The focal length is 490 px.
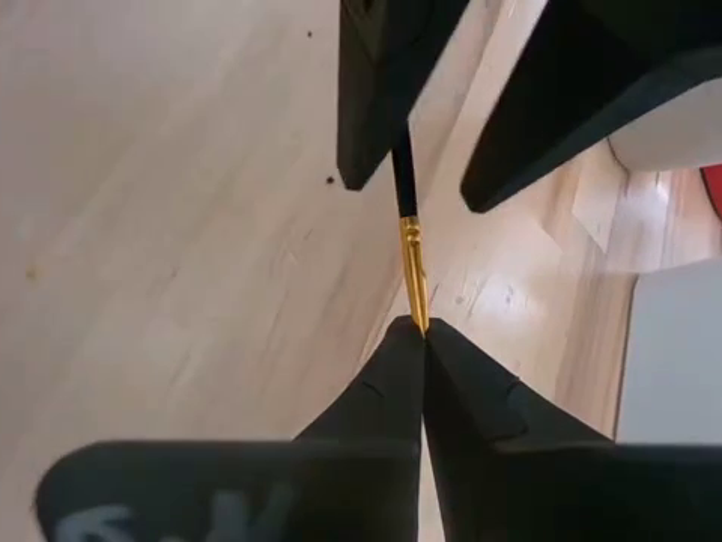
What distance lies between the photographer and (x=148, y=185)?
4.91 inches

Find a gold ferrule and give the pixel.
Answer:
(412,249)

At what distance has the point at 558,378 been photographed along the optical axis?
23.1 centimetres

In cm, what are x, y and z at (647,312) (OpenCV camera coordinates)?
(16.8, 2.4, 27.7)

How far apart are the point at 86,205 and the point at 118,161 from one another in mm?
13

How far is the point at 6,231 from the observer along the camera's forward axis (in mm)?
106

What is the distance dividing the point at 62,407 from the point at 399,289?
0.105 m

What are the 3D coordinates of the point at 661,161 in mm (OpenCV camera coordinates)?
(182, -66, 286)

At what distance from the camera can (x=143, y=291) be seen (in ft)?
0.398

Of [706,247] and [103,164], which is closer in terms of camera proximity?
[103,164]

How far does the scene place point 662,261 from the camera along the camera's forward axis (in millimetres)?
328

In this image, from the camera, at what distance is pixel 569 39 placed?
109mm

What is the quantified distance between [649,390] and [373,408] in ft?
0.812

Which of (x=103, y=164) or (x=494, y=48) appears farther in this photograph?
(x=494, y=48)

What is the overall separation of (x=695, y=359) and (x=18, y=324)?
28.4 cm

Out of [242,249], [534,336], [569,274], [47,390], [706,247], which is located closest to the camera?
[47,390]

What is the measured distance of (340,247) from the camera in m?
0.160

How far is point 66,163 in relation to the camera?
4.50 inches
